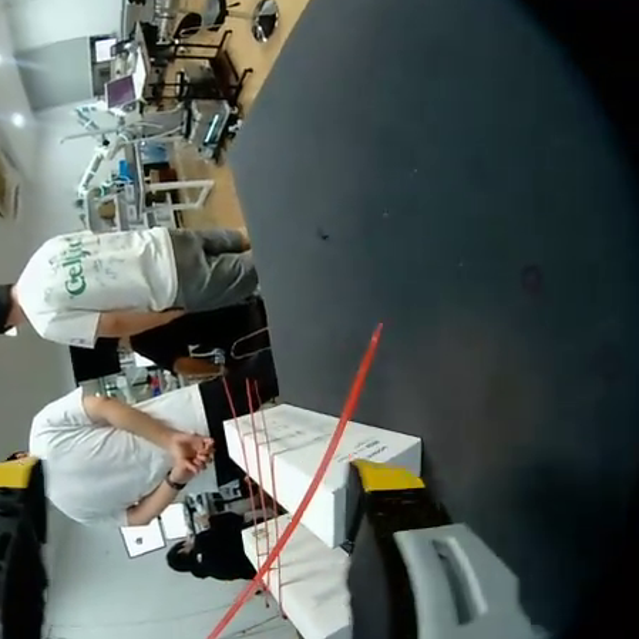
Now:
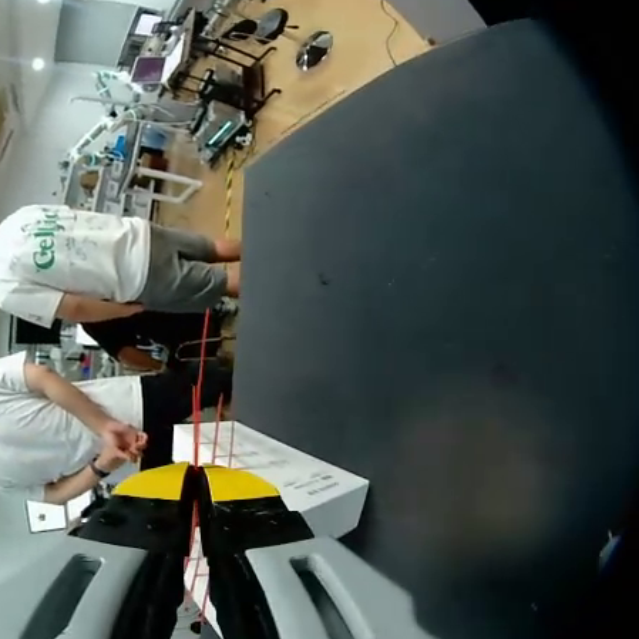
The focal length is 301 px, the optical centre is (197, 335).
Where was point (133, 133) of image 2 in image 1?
[131, 154]
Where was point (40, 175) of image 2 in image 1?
[59, 219]
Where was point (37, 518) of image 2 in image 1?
[135, 543]
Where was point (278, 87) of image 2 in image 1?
[248, 66]
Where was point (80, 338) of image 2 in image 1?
[139, 361]
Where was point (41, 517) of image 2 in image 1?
[139, 540]
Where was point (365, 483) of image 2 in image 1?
[416, 441]
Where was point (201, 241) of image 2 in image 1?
[225, 234]
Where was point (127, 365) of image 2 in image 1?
[190, 375]
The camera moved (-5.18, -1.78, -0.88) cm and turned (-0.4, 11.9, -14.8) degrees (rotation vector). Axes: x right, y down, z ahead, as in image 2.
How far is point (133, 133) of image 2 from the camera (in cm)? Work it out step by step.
Match in image 1: (131, 154)
Lens distortion: too large to triangulate
Estimated depth ≈ 251.2 cm
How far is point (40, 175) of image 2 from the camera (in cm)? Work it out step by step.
Match in image 1: (59, 219)
Lens distortion: too large to triangulate
Estimated depth ≈ 362.3 cm
